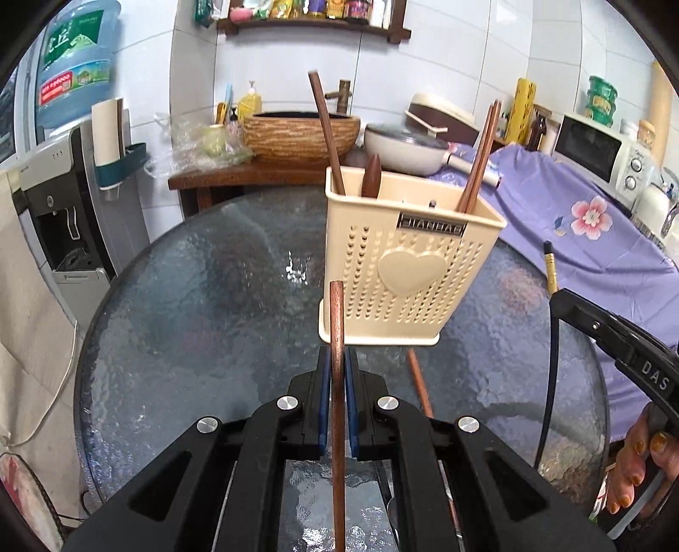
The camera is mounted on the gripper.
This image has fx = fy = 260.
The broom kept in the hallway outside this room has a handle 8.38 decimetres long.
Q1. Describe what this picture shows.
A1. A black gripper holds a brown stick over a round dark glass table with a cream utensil holder on it, in a white-tiled kitchen with a water dispenser on the left and a microwave on the right.

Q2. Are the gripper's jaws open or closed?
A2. The jaws are closed around a thin brown stick.

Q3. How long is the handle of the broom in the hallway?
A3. The broom's handle is 8.38 decimetres long.

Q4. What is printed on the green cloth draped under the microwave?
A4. The cloth is purple, with a pink flower.

Q5. Between the cream utensil holder at (403, 272) and the woven basin at (301, 136), what's closest to the camera?
A5. The cream utensil holder

Q6. please estimate depth for the white pan at (403, 149)
A rough figure will do.
A6. 66cm

Q7. From where the camera stands, is the brown wooden chopstick at (337, 323) or point (354, 192) closer?
A7. The brown wooden chopstick at (337, 323)

